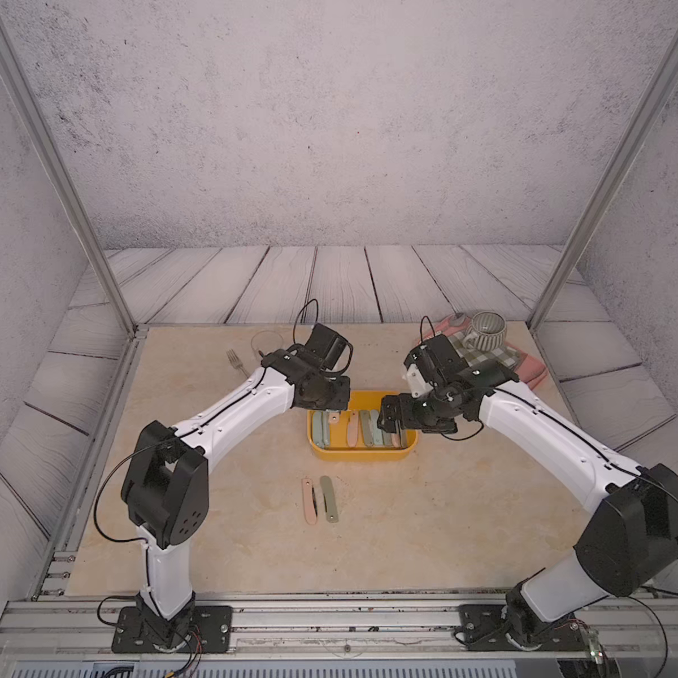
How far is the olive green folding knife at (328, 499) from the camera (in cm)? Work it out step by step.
Opposite edges: (324, 476), (333, 522)
Physical size ~ 9.7 cm
Apparent size = sqrt((333 - 324)**2 + (522 - 476)**2) = 47 px
Focal length ~ 430 px
Depth = focal length * physical size / apparent size = 430 * 9.7 / 47 = 88.7 cm
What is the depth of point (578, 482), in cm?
47.5
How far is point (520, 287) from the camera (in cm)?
118.8
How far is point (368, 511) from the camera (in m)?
0.885
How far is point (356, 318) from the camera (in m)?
1.264
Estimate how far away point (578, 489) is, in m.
0.477
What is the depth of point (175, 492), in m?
0.478
